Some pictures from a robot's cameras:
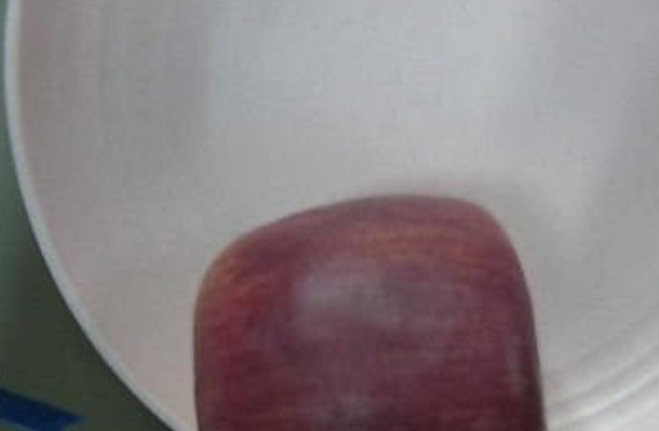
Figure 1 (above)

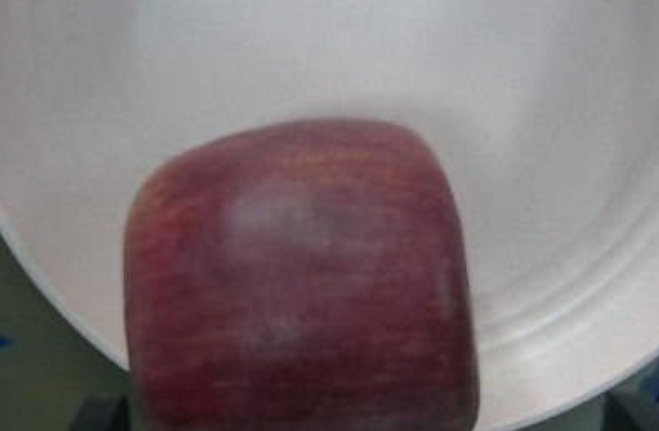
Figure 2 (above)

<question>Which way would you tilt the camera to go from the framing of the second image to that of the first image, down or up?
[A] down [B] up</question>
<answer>[B] up</answer>
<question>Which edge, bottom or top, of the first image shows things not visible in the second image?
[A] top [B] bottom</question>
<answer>[A] top</answer>
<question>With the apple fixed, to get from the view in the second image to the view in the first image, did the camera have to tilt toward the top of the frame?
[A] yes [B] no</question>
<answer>[A] yes</answer>
